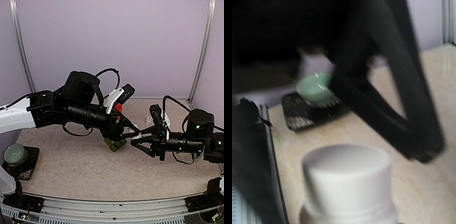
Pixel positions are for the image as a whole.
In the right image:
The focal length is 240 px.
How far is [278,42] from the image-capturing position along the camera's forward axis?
10.5 centimetres

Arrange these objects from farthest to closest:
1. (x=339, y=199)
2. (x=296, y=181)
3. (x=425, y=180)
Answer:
(x=296, y=181)
(x=425, y=180)
(x=339, y=199)

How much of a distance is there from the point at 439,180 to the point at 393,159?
103 mm

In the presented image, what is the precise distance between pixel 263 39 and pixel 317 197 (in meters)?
0.071

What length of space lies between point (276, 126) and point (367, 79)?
0.562 metres

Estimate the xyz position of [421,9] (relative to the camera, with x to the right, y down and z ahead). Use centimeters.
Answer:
(27.9, -37.2, 79.8)

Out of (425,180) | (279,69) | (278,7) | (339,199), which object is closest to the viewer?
(339,199)

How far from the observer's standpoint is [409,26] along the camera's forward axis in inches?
3.88

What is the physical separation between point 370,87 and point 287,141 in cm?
49.5

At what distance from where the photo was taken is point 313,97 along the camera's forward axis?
0.634m

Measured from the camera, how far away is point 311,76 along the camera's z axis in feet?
2.291

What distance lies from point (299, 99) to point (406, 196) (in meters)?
0.447

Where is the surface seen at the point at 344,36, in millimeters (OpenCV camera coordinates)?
(0, -39, 120)

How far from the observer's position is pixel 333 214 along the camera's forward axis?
0.063 metres

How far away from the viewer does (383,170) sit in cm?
6.9

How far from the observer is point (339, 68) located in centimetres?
13.0

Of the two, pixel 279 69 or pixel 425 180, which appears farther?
pixel 425 180

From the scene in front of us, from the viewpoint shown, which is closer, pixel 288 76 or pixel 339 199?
pixel 339 199

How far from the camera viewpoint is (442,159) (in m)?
0.449

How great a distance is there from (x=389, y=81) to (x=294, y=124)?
0.312 metres

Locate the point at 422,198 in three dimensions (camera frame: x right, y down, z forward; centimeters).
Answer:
(13.8, 15.1, 39.2)

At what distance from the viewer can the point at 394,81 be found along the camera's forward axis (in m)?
0.098
